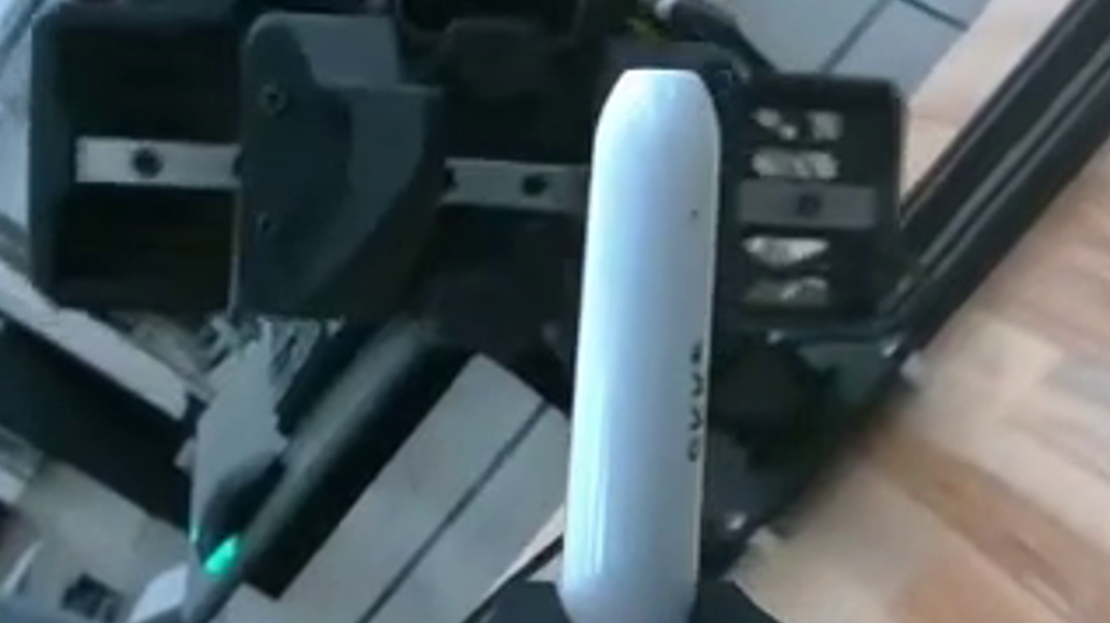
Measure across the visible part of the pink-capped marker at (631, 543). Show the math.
Physical size ≈ 1.1 cm
Edge pixels: (566, 542), (699, 545)
Size in pixels = √((699 - 566)² + (545 - 542)²) = 133 px
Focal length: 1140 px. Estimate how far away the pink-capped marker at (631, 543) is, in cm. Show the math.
Depth = focal length × physical size / size in pixels = 1140 × 1.1 / 133 = 9.4 cm
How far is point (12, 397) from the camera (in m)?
3.94
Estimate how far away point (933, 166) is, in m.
0.59
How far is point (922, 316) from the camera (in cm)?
53.7
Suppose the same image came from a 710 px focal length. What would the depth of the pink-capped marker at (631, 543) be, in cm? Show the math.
Depth = focal length × physical size / size in pixels = 710 × 1.1 / 133 = 5.9 cm
